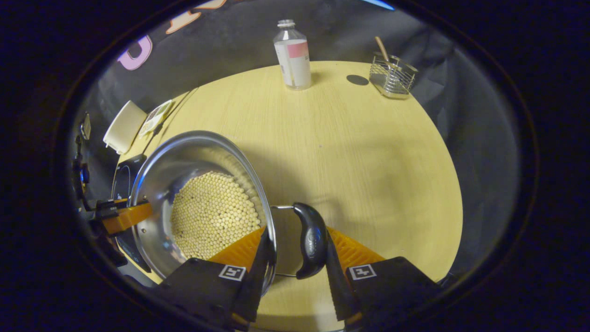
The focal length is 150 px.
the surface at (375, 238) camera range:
0.154 m
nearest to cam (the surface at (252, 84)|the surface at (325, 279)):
the surface at (325, 279)
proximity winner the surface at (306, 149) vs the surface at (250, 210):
the surface at (250, 210)
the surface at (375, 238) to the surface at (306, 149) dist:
0.175 m
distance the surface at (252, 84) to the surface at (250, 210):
0.341 m
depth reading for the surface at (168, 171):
0.187 m
